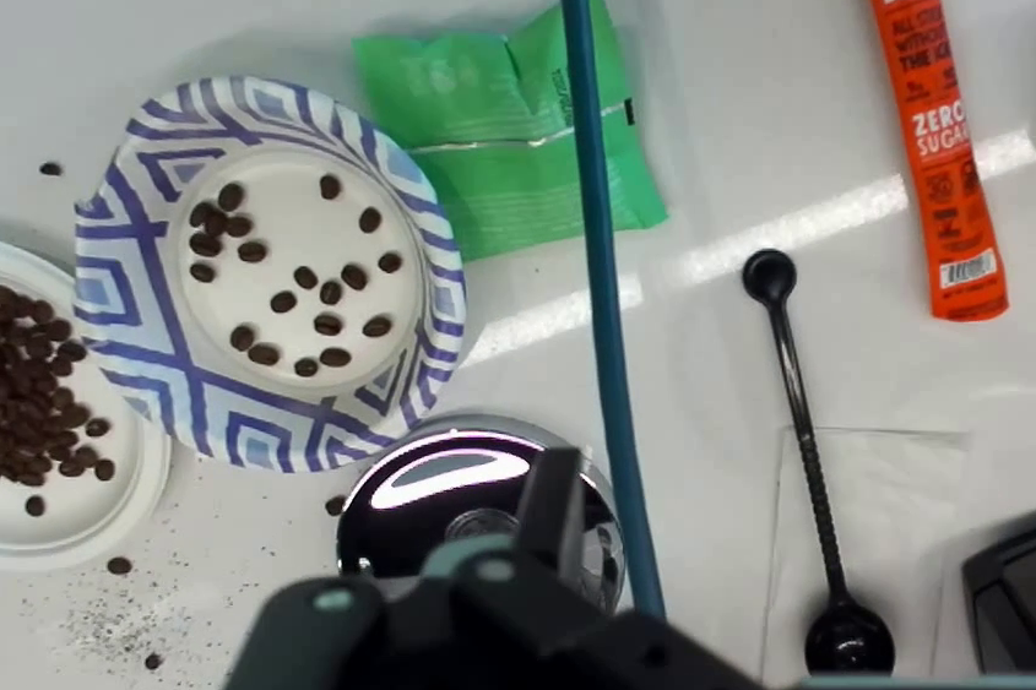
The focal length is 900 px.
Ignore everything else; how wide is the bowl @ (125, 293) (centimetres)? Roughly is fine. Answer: 14
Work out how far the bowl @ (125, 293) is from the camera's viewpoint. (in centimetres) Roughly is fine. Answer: 35
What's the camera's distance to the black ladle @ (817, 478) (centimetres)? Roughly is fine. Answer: 39
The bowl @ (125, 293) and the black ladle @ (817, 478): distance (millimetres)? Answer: 288
